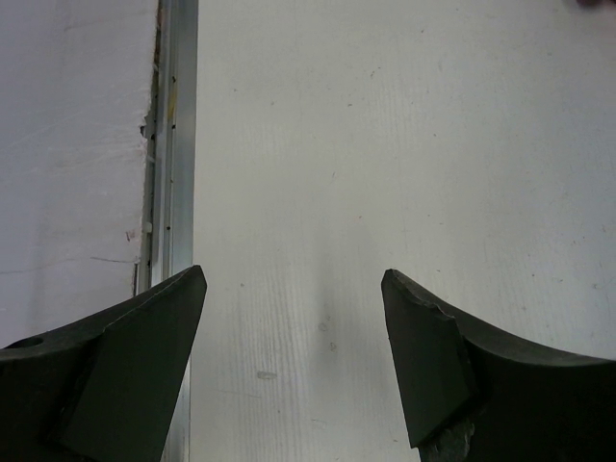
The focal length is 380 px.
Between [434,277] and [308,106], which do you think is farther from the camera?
[308,106]

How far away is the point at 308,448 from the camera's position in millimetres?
251

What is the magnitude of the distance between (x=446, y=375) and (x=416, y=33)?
311mm

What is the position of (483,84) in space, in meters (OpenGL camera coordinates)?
(0.138, 0.120, -0.293)

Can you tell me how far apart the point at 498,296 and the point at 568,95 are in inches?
6.42

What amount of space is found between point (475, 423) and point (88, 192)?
347 mm

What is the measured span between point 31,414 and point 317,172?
25.6 centimetres

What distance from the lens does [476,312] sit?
25.5 centimetres

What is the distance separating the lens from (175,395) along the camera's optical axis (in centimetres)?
12.1

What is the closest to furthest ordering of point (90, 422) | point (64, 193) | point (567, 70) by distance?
point (90, 422) → point (567, 70) → point (64, 193)

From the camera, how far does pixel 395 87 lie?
304 millimetres

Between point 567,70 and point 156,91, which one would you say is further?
point 156,91

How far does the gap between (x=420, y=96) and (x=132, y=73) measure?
0.263 meters

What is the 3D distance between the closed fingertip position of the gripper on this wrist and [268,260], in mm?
140

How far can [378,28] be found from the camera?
320 mm

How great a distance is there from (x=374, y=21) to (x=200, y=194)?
0.210 m

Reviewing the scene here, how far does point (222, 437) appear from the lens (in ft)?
0.859

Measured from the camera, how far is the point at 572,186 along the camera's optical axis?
0.867 ft

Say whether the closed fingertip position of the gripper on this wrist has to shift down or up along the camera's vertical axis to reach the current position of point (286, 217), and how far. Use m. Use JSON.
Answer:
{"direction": "up", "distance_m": 0.032}

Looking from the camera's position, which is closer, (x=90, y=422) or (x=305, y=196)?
(x=90, y=422)

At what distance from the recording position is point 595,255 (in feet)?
0.824

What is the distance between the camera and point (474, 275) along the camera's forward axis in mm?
261

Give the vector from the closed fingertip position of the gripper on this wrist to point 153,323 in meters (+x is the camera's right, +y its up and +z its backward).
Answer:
(-0.036, -0.007, 0.046)

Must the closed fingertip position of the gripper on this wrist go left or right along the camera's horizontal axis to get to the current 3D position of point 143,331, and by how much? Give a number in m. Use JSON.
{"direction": "left", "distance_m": 0.036}

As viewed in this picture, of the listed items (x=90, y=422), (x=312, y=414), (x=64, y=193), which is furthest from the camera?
(x=64, y=193)

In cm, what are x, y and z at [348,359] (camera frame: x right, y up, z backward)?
(2.8, -8.5, -26.1)

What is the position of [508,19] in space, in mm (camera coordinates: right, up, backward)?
(163, 176, -303)
